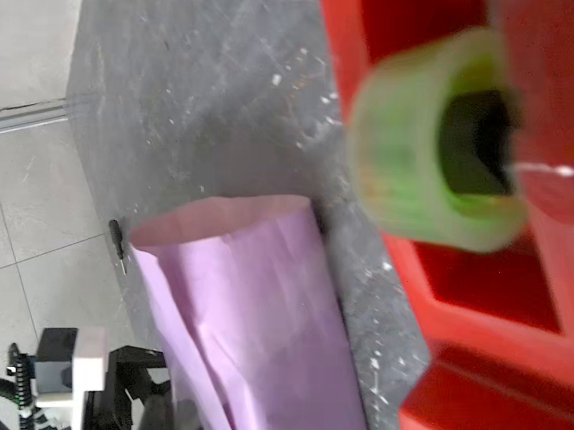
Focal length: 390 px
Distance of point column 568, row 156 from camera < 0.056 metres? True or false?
False.
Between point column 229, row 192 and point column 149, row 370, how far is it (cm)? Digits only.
18.0
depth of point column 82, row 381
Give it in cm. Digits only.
23.3
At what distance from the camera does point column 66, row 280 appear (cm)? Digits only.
73.6
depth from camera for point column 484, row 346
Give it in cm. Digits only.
13.3
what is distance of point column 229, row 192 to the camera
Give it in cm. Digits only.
31.0
